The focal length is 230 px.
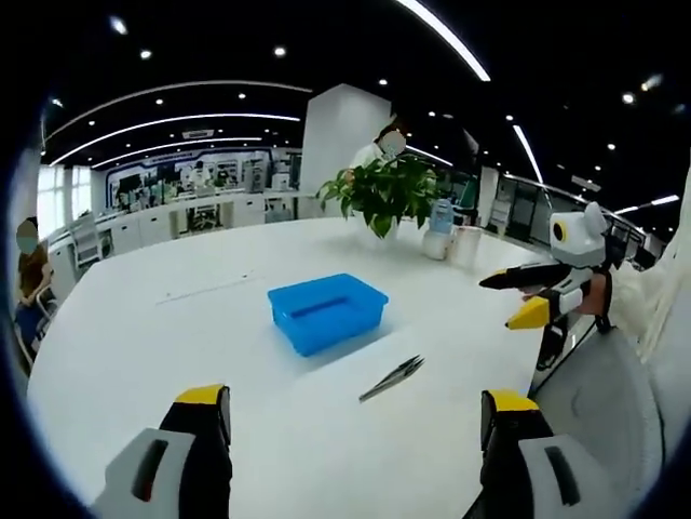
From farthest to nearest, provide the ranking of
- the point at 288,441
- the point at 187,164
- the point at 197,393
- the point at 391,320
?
the point at 187,164
the point at 391,320
the point at 288,441
the point at 197,393

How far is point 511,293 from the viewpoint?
561 mm

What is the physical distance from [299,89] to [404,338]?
4036mm

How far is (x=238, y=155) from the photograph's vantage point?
162.53 inches

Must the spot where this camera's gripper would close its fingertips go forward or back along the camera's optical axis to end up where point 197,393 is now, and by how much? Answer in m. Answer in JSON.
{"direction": "back", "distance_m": 0.040}

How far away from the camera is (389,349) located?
0.334m

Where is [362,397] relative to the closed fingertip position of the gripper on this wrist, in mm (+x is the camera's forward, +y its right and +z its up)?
(134, 2, -85)

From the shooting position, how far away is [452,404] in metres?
0.239

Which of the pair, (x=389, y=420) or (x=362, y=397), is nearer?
(x=389, y=420)

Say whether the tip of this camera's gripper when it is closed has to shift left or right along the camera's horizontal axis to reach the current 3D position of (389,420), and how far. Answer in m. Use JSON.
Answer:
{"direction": "right", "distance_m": 0.032}

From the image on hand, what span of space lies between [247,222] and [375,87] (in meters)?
2.707

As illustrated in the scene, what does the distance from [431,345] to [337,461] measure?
23.6 cm

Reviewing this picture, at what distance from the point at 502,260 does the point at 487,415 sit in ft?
3.285

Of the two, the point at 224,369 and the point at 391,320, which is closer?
the point at 224,369

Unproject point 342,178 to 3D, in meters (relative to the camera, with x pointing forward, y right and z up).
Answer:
(0.708, -0.050, 0.331)

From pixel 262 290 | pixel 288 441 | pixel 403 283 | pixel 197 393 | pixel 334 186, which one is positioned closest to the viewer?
pixel 197 393

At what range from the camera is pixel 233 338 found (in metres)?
0.312

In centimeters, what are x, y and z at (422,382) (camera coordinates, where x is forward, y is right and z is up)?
(27.5, 8.7, -14.0)

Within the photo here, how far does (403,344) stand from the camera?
1.137 feet

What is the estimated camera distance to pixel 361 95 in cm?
251.7

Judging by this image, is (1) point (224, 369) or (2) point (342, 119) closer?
(1) point (224, 369)

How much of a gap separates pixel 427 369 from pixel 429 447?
0.411 feet

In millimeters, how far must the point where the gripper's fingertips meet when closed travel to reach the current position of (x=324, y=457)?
136

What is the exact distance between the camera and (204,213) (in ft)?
12.123

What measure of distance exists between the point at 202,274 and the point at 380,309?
46.3cm

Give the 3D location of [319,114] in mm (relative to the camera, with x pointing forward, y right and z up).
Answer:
(2676, -569, 2409)

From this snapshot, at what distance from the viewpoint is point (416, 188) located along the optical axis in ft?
2.164
